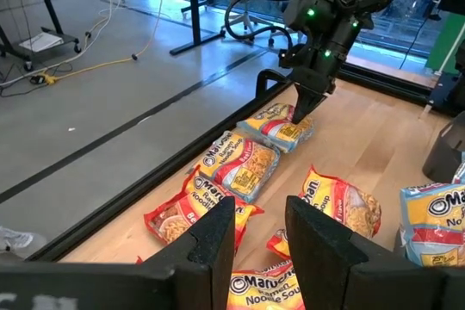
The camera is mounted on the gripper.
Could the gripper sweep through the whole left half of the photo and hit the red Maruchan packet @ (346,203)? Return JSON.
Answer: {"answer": "no"}
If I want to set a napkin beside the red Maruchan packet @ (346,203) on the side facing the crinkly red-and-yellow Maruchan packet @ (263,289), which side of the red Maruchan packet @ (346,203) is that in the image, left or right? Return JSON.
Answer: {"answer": "left"}
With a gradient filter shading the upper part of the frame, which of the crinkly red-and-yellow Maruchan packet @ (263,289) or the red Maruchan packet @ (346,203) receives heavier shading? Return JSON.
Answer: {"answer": "the red Maruchan packet"}
